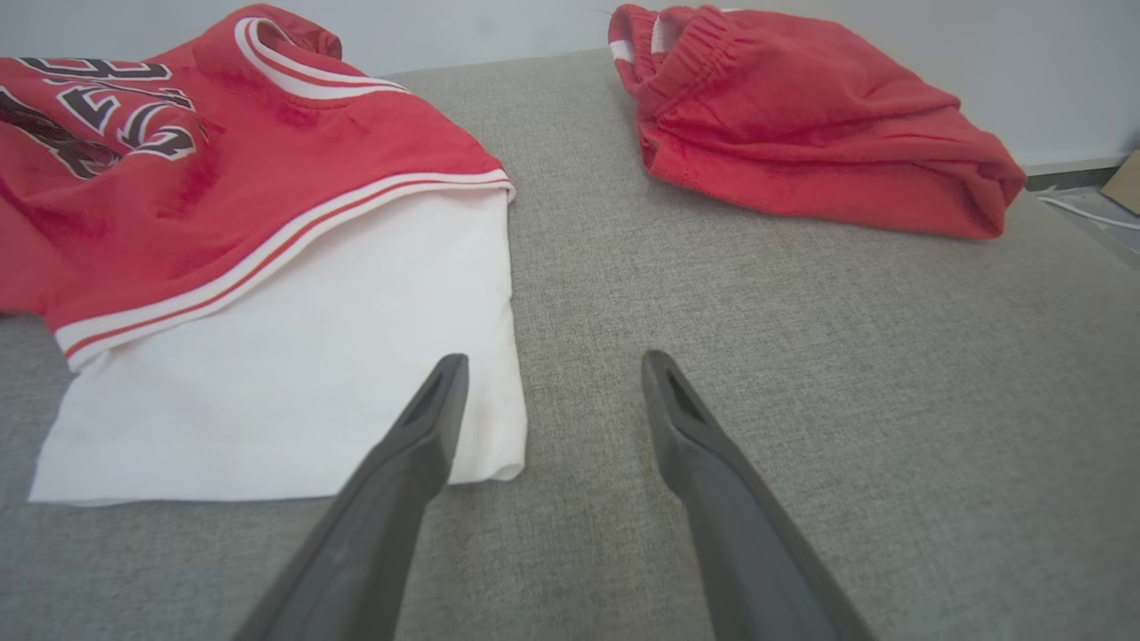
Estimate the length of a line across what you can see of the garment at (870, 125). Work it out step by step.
Actual size: about 13.4 cm
Edge pixels: (633, 96), (998, 141)
Apparent size = sqrt((998 - 633)^2 + (141 - 96)^2) = 368 px
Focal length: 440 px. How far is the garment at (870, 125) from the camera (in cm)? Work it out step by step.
Depth = focal length * actual size / apparent size = 440 * 13.4 / 368 = 16.0 cm
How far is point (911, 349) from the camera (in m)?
0.133
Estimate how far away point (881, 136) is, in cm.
15.1
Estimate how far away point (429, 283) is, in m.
0.151
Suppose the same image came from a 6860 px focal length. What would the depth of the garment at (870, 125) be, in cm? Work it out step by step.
Depth = focal length * actual size / apparent size = 6860 * 13.4 / 368 = 249.8 cm
